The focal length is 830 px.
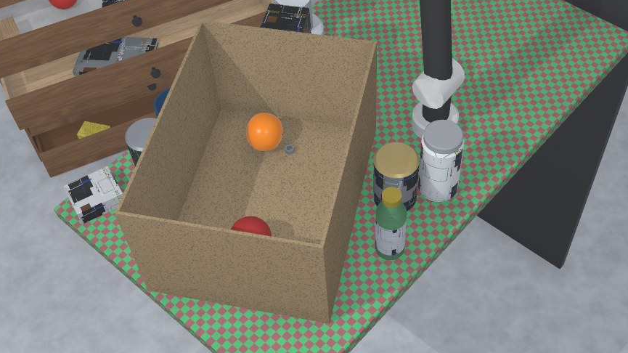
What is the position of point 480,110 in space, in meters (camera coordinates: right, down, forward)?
(0.308, -0.121, 1.534)

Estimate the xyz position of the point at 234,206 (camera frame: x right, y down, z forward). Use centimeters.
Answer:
(-13.7, 5.2, 143.0)

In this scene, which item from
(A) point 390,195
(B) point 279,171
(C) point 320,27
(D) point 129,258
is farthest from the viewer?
(C) point 320,27

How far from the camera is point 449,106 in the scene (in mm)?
1455

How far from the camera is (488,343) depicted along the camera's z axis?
220.2 centimetres

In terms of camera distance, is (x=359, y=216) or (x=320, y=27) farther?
(x=320, y=27)

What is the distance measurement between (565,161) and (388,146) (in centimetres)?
82.3

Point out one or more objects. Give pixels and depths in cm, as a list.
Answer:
- box [94, 195]: 142.6 cm
- can [396, 171]: 132.2 cm
- jar [441, 160]: 131.9 cm
- bottle [390, 224]: 127.0 cm

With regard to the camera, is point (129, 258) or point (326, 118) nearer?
point (129, 258)

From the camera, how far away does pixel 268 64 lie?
143.9cm

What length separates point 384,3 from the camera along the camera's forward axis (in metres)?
1.724

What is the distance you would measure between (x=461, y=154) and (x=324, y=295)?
325mm

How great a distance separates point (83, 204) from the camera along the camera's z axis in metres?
1.415

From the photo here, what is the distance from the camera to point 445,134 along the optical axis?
1.318 metres

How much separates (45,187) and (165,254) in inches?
59.24

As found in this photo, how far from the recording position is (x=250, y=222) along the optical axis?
1.321 m

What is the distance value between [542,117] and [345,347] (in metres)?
0.578

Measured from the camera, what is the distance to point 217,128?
1.539m
